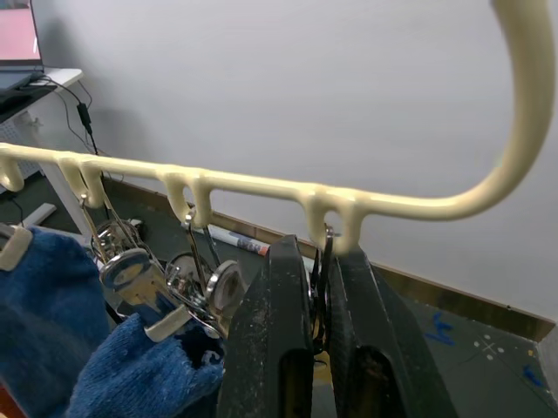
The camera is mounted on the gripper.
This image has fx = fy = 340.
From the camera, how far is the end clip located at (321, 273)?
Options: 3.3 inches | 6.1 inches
3.3 inches
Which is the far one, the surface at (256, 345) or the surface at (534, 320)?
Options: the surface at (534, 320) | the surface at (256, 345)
the surface at (534, 320)
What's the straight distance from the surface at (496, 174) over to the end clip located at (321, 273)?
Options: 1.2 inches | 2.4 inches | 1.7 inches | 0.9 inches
1.7 inches
